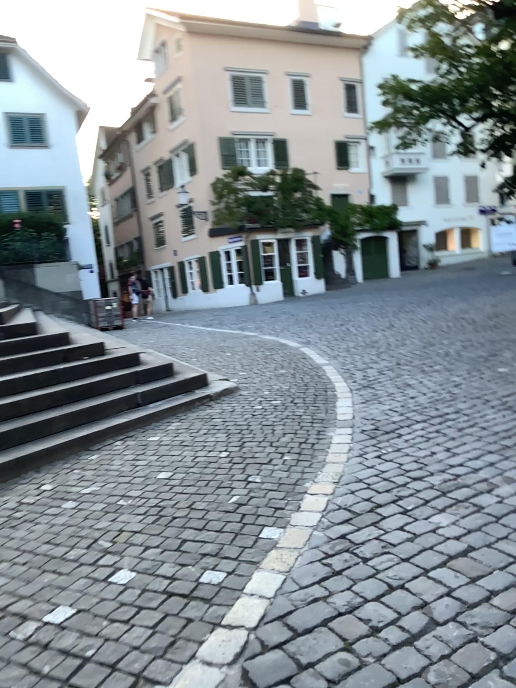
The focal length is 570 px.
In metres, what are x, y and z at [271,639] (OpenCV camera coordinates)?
(0.05, 1.11, 2.09)

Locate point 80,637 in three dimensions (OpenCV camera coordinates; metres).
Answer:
(-0.68, 1.16, 2.19)

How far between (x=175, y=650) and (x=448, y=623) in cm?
99

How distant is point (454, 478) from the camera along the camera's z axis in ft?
10.8

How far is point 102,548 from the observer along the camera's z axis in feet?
9.52

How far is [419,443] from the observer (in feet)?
13.1

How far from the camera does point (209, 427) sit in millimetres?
4898

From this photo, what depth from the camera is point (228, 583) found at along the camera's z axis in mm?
2496

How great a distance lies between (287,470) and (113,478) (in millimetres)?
1189

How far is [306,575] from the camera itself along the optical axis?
98.3 inches

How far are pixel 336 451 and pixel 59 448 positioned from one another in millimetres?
2220

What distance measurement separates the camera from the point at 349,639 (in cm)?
203

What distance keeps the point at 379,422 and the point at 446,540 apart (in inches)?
80.1

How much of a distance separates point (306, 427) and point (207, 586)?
2.31 meters

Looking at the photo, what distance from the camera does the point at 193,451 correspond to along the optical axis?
431 cm

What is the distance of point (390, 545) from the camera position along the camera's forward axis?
264 cm

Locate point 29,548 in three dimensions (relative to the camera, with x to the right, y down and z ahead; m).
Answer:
(-1.19, 1.11, 2.98)
